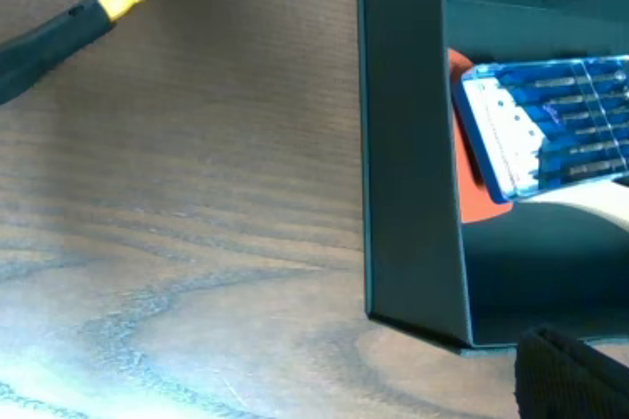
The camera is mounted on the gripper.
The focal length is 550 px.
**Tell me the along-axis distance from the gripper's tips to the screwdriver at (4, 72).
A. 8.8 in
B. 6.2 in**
B. 6.2 in

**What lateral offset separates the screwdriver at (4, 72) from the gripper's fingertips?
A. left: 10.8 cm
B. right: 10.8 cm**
A. left: 10.8 cm

